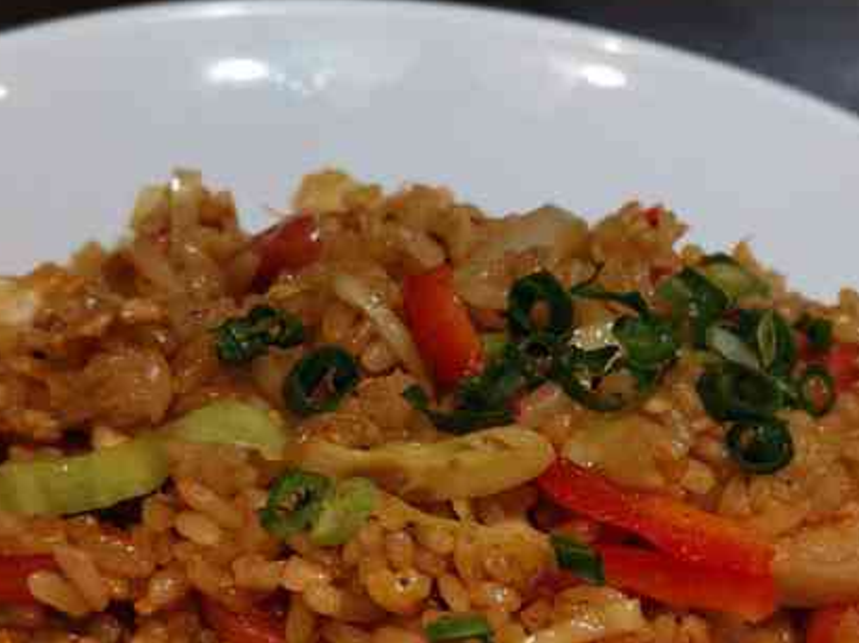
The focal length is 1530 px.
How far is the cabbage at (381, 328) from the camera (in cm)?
20.9
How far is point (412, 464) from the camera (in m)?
0.17
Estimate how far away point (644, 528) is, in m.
0.17
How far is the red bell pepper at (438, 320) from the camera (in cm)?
19.1
